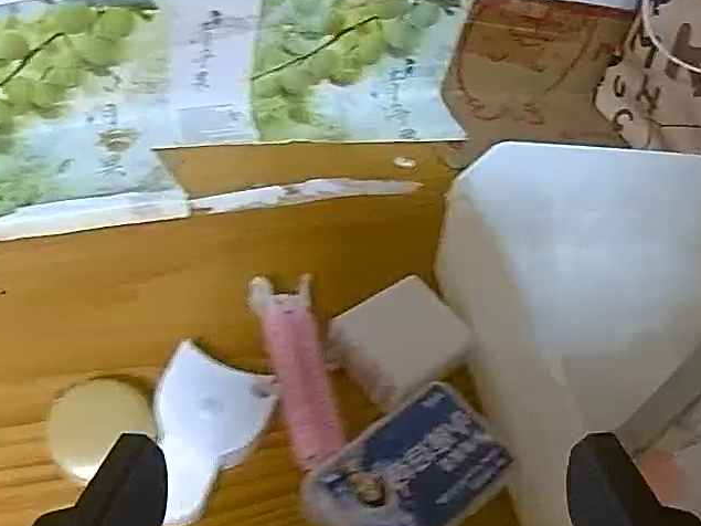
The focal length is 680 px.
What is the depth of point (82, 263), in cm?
36.3
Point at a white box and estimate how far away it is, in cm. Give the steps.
Position in the image: (399, 344)
Opposite edges: (347, 372), (450, 310)
Apparent span = sqrt((450 - 347)^2 + (372 - 310)^2) = 120 px
Physical span ≈ 6.2 cm
Distance = focal length * physical span / apparent span = 680 * 6.2 / 120 = 35.1 cm
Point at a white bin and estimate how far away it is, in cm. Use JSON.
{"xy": [588, 269], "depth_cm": 43.8}
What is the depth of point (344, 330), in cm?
33.5
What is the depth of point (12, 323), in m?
0.328
